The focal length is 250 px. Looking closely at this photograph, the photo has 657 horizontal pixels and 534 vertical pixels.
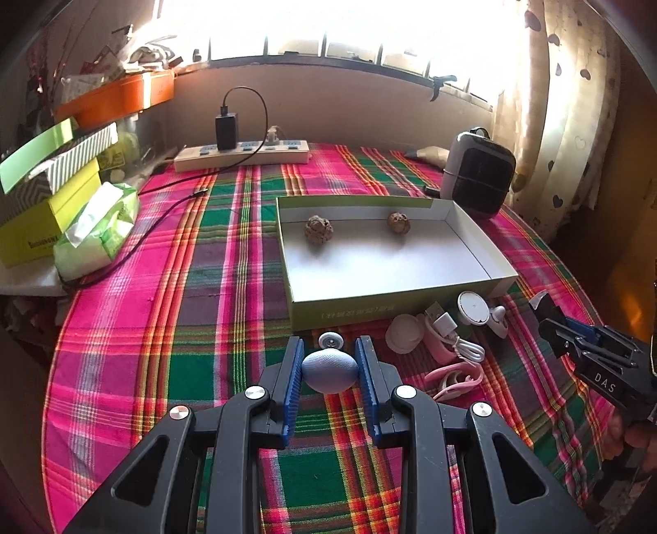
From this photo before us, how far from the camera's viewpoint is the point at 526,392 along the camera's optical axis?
0.533ft

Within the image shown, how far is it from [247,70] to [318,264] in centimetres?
53.2

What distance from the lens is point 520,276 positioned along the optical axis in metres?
0.277

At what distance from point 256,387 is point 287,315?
4.80 inches

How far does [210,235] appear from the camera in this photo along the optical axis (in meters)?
0.257

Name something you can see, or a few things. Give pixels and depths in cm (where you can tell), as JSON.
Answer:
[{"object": "small white wheel", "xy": [331, 341], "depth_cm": 12.4}, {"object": "tissue pack", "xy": [97, 230]}, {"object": "shallow green box", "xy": [394, 306], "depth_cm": 19.3}, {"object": "black charger", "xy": [226, 132], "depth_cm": 37.0}]

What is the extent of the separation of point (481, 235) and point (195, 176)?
44.6 centimetres

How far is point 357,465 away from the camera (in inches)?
4.99

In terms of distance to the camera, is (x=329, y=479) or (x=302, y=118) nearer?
(x=329, y=479)

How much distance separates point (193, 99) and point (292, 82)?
243 mm

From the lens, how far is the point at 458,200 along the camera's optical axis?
0.350 m

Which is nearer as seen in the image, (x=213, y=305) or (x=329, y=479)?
(x=329, y=479)

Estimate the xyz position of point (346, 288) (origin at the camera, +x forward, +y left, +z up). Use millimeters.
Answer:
(227, -16, -8)

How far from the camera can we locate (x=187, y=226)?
10.41 inches

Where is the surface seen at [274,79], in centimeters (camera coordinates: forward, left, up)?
(44.5, 12.5, 46.8)

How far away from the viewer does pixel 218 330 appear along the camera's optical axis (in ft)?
0.597

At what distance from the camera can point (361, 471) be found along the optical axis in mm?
124

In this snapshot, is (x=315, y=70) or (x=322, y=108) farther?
(x=322, y=108)
